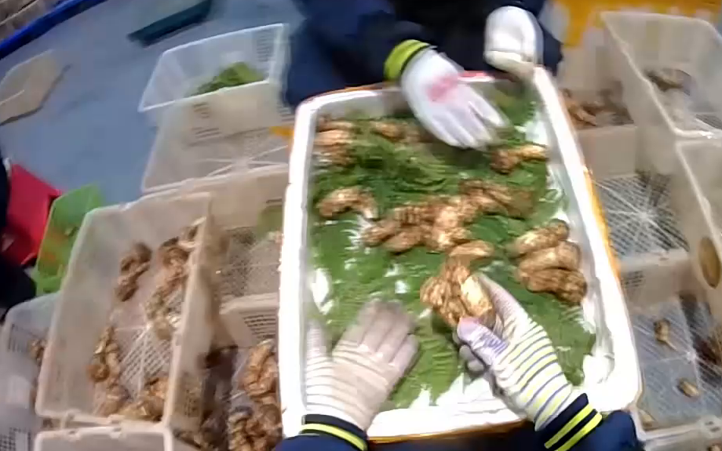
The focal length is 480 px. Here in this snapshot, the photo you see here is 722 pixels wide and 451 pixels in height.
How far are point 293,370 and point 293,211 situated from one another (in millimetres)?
247

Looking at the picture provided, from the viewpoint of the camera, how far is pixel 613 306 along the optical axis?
0.54m

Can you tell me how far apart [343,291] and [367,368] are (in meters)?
0.16

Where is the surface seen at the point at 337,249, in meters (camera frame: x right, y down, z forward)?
(-0.036, 0.036, 0.736)

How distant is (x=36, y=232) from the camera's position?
4.661 ft

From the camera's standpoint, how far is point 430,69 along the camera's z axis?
670 mm

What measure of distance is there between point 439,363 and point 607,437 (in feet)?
0.91

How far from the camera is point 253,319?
1.11m

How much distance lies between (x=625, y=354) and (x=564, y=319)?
114 mm

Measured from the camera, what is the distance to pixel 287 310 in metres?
0.64

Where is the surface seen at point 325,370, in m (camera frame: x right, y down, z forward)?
(-0.041, 0.161, 0.518)

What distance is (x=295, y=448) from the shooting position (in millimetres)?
463

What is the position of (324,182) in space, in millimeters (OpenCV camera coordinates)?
(-60, -72, 786)

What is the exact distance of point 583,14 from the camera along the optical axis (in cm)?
135.3

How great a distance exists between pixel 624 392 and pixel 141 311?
999mm

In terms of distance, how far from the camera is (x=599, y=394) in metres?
0.50

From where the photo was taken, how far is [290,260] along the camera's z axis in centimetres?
67.9

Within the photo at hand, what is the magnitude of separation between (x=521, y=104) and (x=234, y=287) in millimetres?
843
